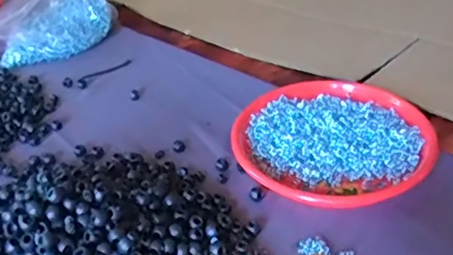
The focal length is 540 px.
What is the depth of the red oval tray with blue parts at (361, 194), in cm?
66.3
